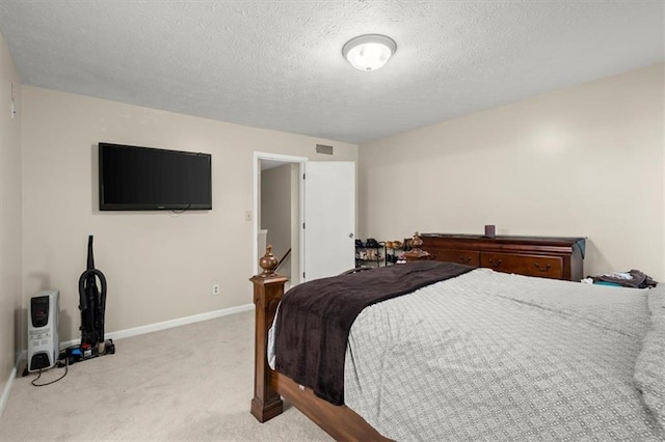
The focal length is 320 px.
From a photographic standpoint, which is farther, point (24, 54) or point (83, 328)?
point (83, 328)

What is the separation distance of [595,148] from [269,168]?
499cm

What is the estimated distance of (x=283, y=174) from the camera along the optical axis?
5.91 meters

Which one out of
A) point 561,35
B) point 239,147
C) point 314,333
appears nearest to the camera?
point 314,333

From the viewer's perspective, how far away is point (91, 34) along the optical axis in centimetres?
205

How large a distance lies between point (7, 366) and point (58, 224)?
124cm

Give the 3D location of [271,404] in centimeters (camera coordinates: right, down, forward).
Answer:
(-35, 106, 187)

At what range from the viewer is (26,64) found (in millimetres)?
2441

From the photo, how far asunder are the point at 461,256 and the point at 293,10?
105 inches

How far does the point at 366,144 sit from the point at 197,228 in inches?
112

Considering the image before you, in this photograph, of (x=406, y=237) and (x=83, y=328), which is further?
(x=406, y=237)

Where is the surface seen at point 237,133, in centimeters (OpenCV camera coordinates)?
(-119, -110, 405)

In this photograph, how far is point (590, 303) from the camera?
147 centimetres

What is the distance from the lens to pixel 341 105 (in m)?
3.41

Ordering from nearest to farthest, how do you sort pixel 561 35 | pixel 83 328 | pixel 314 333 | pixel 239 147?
pixel 314 333 < pixel 561 35 < pixel 83 328 < pixel 239 147

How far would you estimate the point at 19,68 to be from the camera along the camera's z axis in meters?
2.51

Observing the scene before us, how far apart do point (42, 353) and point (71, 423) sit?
0.99 metres

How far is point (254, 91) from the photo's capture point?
3.01 meters

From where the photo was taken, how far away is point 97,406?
2.03 meters

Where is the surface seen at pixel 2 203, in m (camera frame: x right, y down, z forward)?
(-2.15, -0.11, 2.10)

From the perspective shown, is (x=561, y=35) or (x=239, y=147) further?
(x=239, y=147)

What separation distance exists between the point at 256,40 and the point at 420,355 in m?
2.11

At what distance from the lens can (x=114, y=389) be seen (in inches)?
87.4
